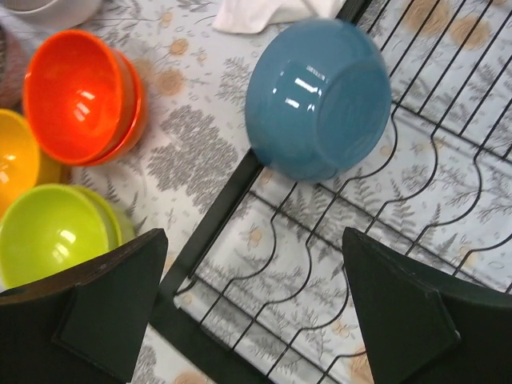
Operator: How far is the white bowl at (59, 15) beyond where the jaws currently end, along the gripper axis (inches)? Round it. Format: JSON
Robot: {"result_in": 10}
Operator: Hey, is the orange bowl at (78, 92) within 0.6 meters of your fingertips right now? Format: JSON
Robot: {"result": true}
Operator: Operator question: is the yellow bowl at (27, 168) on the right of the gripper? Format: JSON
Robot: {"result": false}
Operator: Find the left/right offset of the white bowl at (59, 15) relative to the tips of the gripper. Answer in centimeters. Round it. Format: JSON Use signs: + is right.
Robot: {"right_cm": -19}
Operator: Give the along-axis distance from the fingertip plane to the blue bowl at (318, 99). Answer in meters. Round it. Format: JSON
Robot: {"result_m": 0.08}
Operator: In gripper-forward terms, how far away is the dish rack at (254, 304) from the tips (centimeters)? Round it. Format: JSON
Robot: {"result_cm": 3}
